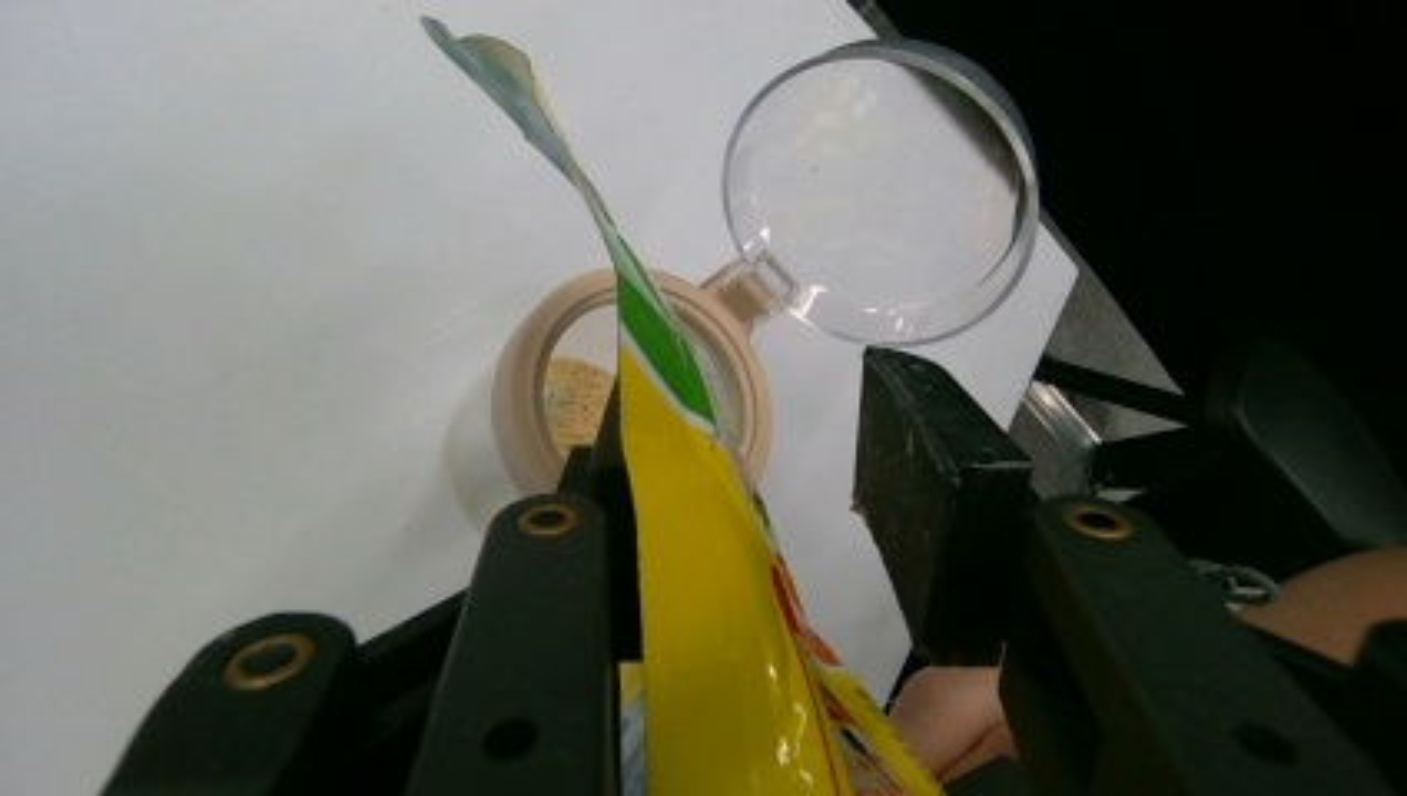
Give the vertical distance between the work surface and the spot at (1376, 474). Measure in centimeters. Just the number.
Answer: 10.1
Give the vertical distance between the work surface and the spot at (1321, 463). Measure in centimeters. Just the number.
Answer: 9.8
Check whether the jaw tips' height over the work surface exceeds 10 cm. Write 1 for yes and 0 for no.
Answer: 1
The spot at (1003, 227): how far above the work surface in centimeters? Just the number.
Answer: 16.4
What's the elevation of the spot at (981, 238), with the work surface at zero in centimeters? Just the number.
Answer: 15.8
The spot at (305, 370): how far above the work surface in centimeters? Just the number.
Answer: 0.0
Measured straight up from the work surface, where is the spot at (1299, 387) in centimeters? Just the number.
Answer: 9.6
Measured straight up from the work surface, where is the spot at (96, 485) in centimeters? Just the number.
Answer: 0.0
